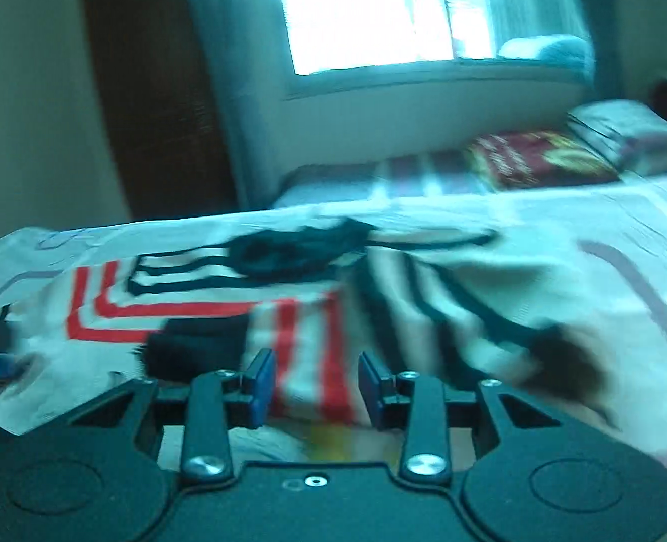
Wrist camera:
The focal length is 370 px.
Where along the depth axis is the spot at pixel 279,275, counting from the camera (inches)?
13.7 inches from the camera.
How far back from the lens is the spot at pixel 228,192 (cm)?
It's 204.3 centimeters away.
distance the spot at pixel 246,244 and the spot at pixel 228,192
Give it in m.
roughly 1.753 meters
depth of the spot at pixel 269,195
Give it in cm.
189.1 centimeters, roughly.
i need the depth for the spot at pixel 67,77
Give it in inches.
Somewhere near 63.5 inches.
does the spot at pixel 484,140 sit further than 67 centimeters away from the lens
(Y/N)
Y
